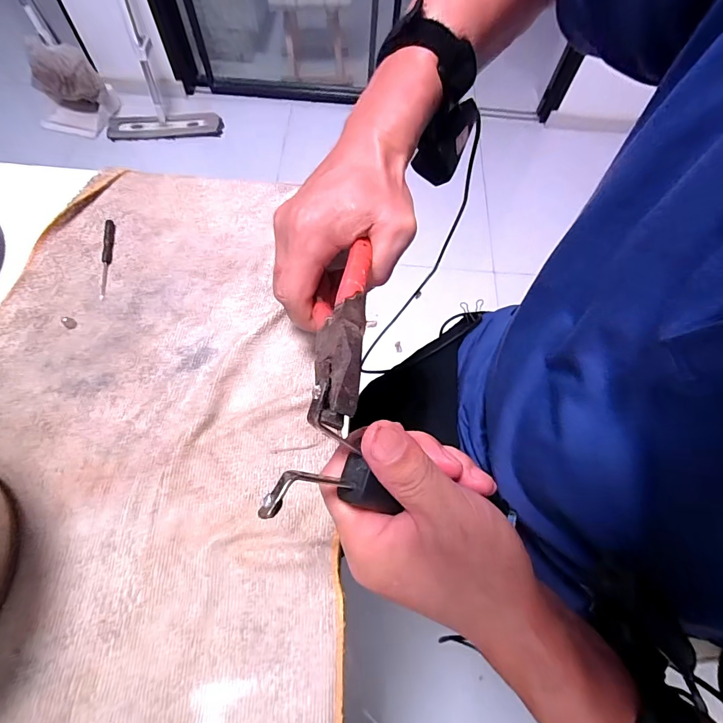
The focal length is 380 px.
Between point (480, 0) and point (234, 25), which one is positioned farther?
point (234, 25)

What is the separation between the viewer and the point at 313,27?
1606 mm

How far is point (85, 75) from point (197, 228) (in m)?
1.554

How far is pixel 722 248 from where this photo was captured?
0.178 metres

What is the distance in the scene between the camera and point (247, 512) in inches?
10.05

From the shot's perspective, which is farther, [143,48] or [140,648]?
[143,48]

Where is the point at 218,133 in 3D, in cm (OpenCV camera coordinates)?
(-54.5, -87.0, 146.3)

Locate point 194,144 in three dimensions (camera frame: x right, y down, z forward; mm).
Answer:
(-644, -833, 1475)

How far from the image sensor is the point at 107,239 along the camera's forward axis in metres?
0.339

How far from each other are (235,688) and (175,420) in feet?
0.552

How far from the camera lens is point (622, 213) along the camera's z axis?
0.233 m

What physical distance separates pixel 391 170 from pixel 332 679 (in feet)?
1.023

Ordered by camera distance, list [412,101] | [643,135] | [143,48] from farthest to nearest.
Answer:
[143,48]
[412,101]
[643,135]

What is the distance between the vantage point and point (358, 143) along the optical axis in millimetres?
254

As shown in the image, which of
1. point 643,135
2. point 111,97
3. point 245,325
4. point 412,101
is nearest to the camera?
point 643,135

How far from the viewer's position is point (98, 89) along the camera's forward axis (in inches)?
54.19

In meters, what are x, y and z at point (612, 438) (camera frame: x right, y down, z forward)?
(0.163, 0.050, 0.249)

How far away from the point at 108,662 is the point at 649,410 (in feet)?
1.130

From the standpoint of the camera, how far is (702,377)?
19.1 cm

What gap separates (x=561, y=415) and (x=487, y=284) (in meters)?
1.043

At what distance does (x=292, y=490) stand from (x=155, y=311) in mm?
188

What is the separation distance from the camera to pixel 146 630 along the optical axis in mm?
226

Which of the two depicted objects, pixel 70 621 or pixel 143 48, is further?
pixel 143 48
